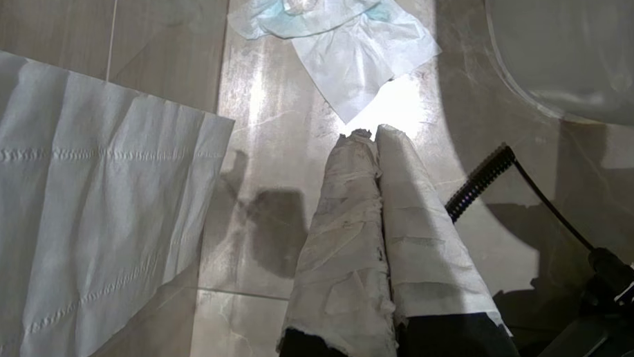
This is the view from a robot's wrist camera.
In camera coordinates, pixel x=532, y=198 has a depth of 0.632m.
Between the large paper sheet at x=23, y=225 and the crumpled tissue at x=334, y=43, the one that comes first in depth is the large paper sheet.
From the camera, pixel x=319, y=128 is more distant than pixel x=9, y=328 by 0.483m.
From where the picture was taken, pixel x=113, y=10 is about 0.356m away.
